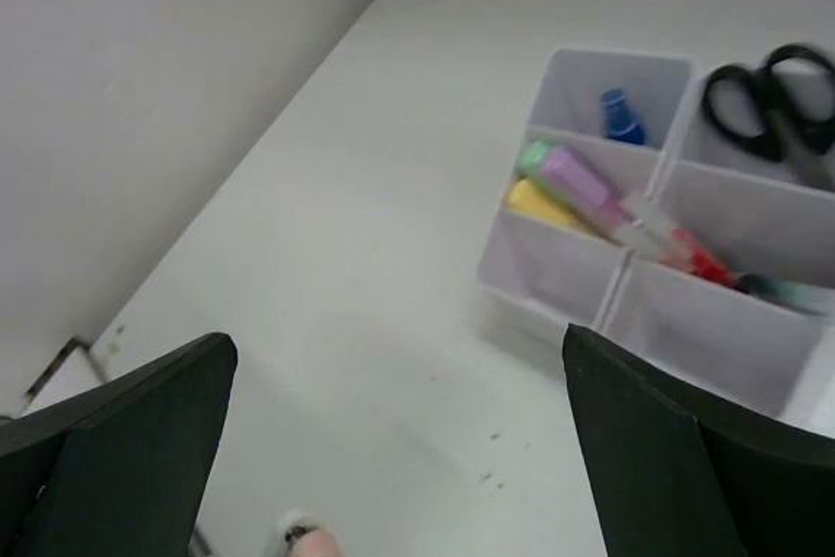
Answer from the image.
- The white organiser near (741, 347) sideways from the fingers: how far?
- 7.1in right.
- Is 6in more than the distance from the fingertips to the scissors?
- Nope.
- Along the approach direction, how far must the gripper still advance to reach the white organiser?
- Roughly 3.3in.
